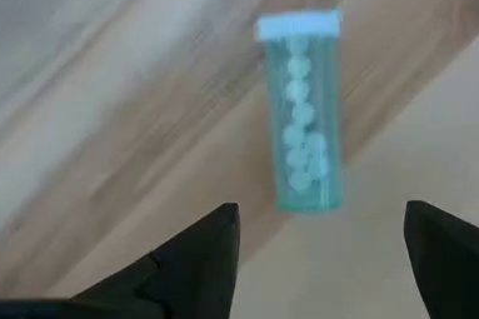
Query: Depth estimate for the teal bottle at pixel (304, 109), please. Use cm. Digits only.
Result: 13.0
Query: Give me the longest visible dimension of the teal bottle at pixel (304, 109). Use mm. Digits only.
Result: 66
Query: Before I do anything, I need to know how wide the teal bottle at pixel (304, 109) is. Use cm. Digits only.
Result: 2.4
